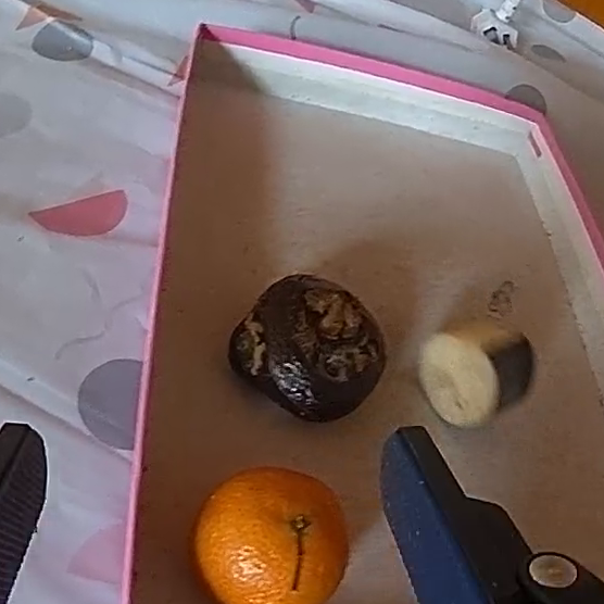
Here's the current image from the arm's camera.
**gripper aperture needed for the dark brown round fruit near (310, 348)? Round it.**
0.04 m

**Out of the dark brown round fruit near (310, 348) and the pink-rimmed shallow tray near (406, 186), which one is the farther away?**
the pink-rimmed shallow tray

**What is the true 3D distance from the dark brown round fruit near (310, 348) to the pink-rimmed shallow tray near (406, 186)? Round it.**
0.13 m

